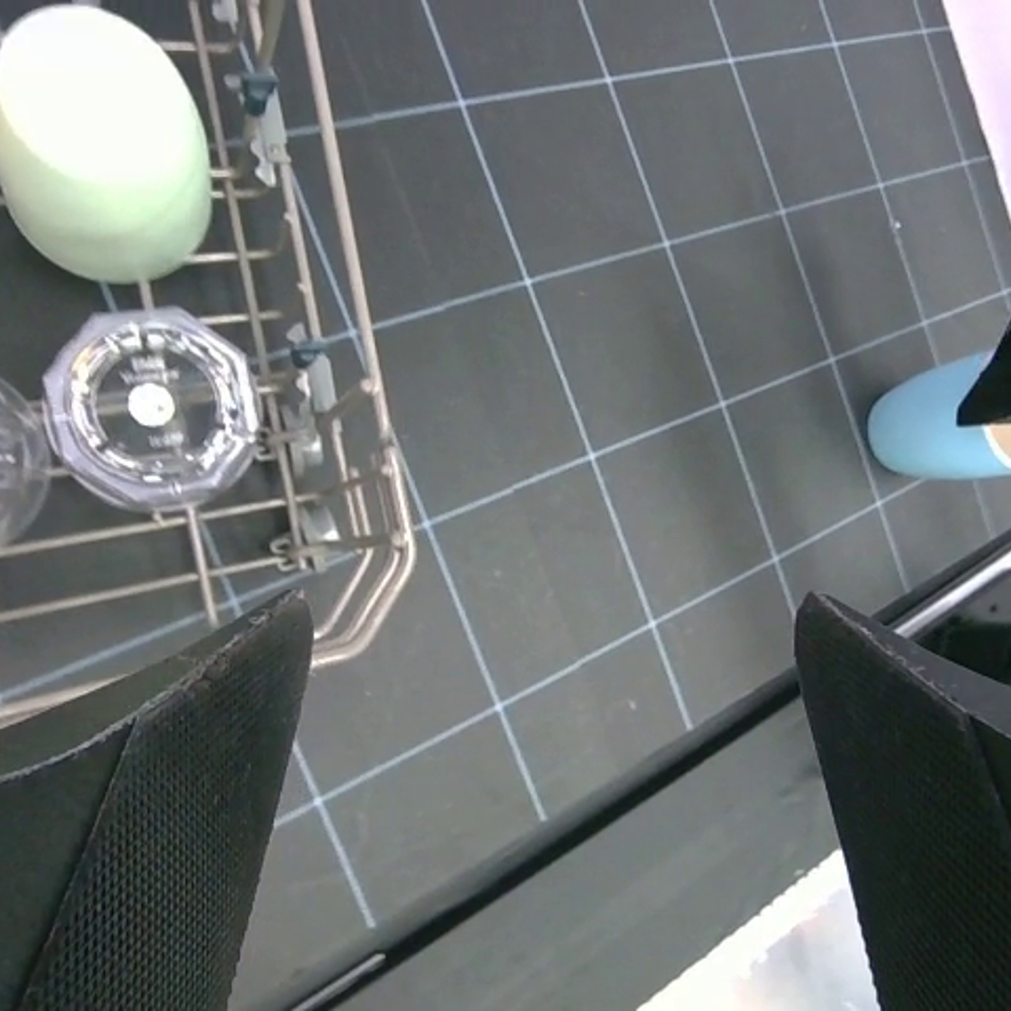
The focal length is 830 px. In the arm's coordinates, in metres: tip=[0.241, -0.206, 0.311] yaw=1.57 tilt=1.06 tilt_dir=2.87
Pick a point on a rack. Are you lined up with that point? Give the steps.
Rack: pixel (224, 47)
Spot straight below the gripper: (373, 614)
Gap right in the image ≈ -0.053 m
Gap up in the image ≈ 0.274 m
Image right, in the arm's axes = (cos(yaw), sin(yaw)) = (cos(1.57), sin(1.57)) = (0.001, 1.000)
Image up, in the arm's axes = (-sin(yaw), cos(yaw)) = (-1.000, 0.001)
Move = gap right × image right + gap up × image up = -0.053 × (0.001, 1.000) + 0.274 × (-1.000, 0.001) = (-0.274, -0.053) m
Target = tip + move = (0.241, -0.206) + (-0.274, -0.053) = (-0.033, -0.259) m
Distance to move = √((-0.274)² + (-0.053)²) = 0.279 m
Lined up (within 0.02 m)? 0.279 ≥ 0.02, so no
